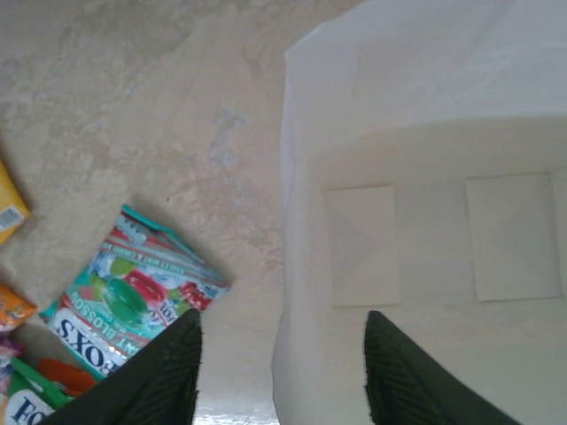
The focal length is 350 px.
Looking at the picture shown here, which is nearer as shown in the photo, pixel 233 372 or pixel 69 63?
pixel 233 372

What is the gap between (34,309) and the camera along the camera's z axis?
36.8 cm

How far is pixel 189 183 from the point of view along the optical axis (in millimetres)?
352

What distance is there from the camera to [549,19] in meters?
0.312

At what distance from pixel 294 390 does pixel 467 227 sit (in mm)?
222

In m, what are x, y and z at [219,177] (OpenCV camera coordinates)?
(-0.062, -0.033, 0.348)

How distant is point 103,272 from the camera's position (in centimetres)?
32.6

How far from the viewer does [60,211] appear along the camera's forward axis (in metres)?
0.370

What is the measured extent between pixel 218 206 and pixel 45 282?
20.7 centimetres

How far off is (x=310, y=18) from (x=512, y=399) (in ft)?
1.311

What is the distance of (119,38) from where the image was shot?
0.367 m

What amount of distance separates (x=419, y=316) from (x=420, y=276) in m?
0.037

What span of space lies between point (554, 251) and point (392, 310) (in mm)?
150

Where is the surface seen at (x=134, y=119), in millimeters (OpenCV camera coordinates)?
(-154, -95, 362)

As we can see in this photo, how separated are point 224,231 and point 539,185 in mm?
293

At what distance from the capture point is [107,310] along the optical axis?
321mm

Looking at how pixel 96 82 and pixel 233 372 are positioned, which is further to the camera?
pixel 96 82

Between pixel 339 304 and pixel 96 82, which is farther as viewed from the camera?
pixel 96 82

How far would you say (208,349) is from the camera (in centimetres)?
34.5

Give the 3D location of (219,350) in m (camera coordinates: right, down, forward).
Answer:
(-0.061, 0.138, 0.343)

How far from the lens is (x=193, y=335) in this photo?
87 mm
